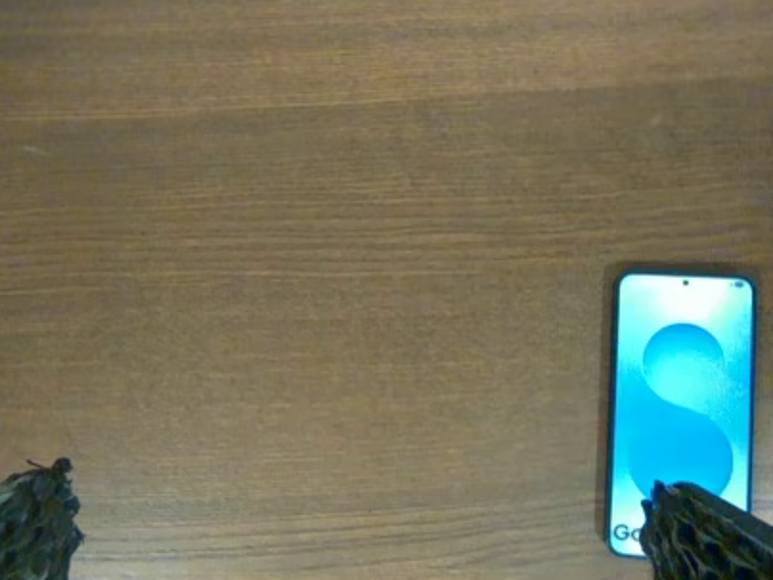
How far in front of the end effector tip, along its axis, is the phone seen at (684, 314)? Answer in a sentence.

Measured along the approach axis, the fingertips are short of the phone seen at (684, 314) by 0.233 m.

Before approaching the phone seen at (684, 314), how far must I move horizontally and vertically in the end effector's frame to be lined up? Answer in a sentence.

The gripper should go 0.173 m to the right and 0.092 m down.

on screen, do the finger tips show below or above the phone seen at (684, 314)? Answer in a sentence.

The finger tips appear below the phone seen at (684, 314) in the image.

